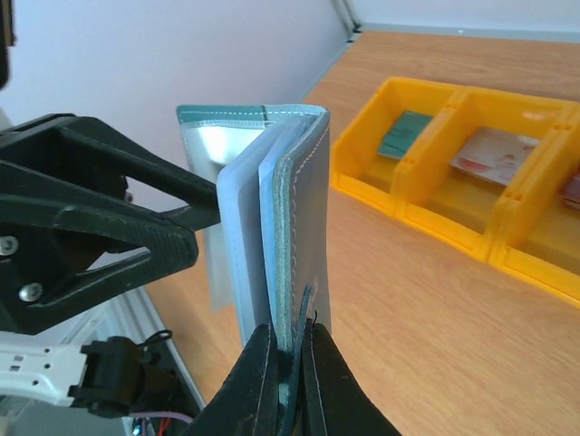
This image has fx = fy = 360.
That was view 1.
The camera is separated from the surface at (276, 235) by 80 mm.
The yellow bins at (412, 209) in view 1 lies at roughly 428 mm from the camera.
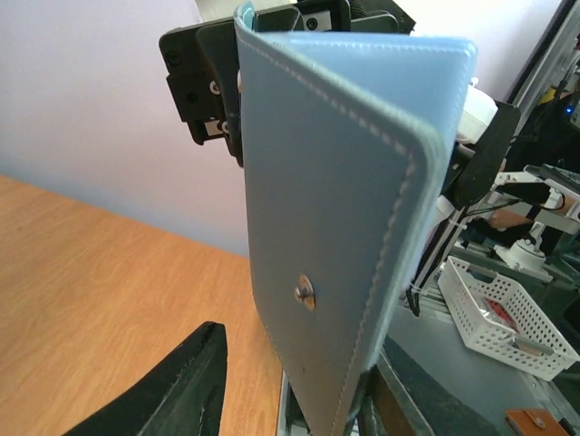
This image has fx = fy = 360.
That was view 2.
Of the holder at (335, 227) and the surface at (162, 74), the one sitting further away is the surface at (162, 74).
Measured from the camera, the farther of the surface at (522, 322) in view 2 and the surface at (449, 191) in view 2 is the surface at (522, 322) in view 2.
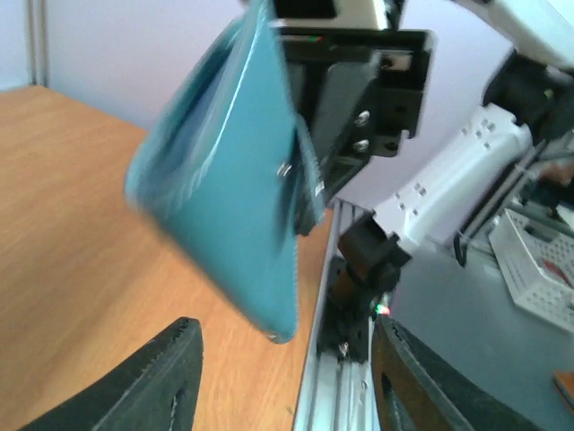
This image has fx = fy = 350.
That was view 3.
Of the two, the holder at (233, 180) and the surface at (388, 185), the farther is the surface at (388, 185).
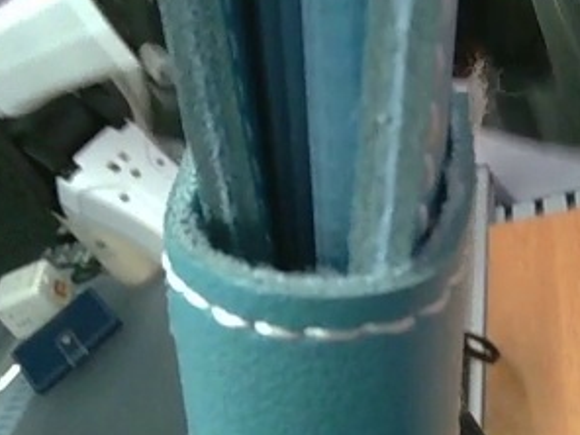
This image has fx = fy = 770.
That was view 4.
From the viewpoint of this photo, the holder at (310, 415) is 55 mm away.
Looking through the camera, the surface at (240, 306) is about 55 mm away.
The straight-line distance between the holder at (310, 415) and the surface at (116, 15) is 296 mm.
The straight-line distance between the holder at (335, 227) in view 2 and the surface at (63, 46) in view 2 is 817 mm.
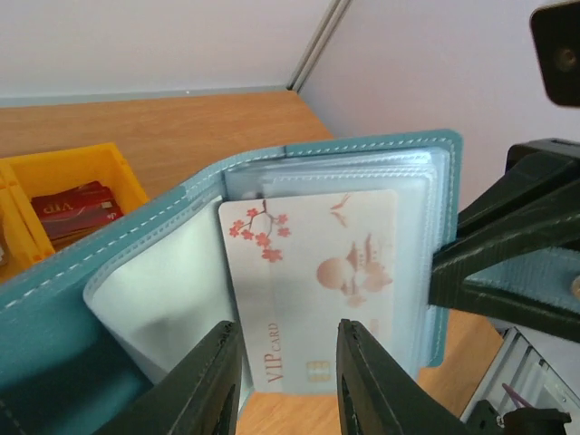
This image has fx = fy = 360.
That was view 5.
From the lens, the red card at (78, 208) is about 422 mm away.
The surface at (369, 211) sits 108 mm from the camera.
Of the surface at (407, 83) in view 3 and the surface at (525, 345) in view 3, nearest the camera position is the surface at (407, 83) in view 3.
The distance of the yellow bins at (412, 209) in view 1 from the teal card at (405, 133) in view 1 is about 149 mm.
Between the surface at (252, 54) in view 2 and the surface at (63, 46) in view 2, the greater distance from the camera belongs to the surface at (63, 46) in view 2.
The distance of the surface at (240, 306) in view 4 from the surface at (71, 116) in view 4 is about 467 mm.
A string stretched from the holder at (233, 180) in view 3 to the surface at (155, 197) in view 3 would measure 21 mm.
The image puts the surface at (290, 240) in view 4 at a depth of 63 mm.
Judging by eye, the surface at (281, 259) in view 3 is 131 mm from the camera.
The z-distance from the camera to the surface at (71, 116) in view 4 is 496 mm.
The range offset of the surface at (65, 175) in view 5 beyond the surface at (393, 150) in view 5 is 305 mm.
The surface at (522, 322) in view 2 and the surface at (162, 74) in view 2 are 992 mm apart.
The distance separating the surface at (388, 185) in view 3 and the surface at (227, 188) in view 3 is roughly 720 mm.
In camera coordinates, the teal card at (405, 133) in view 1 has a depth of 523 mm.
